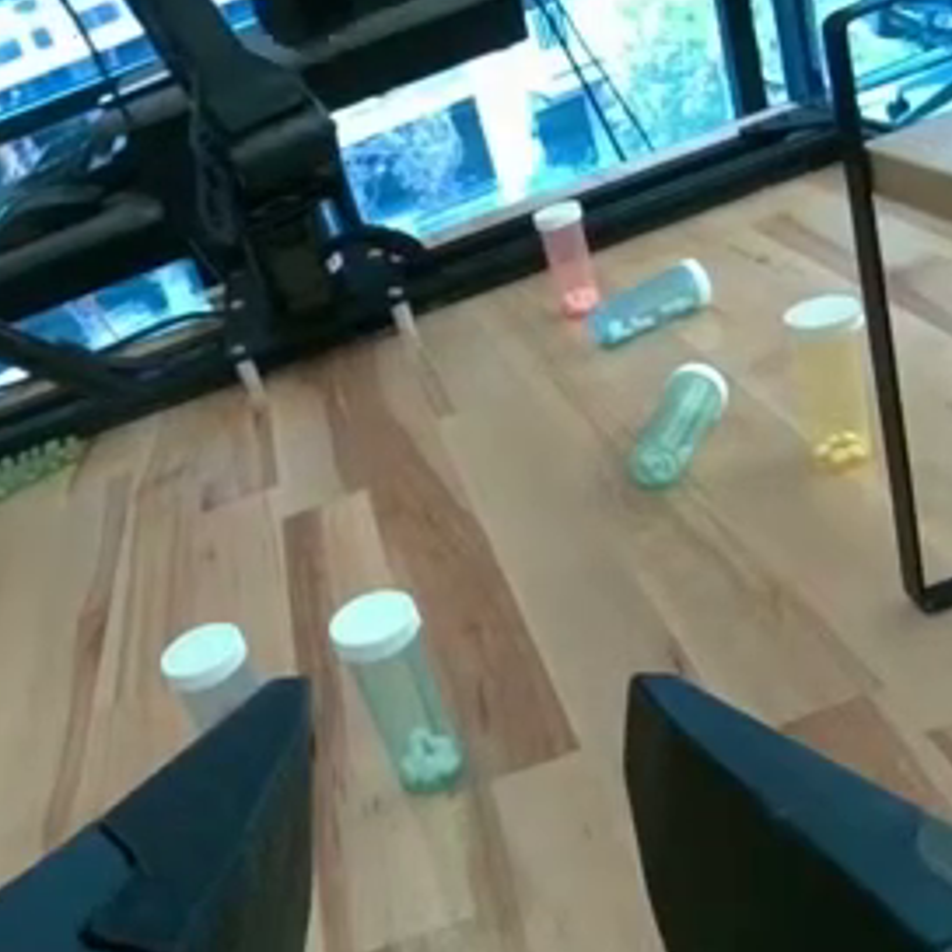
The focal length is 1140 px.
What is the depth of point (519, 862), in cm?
31.8
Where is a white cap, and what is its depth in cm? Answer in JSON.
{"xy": [376, 624], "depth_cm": 33.3}
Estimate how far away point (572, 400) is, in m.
0.56
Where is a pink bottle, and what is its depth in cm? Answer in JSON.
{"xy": [554, 222], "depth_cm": 65.4}
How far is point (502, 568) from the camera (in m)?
0.45
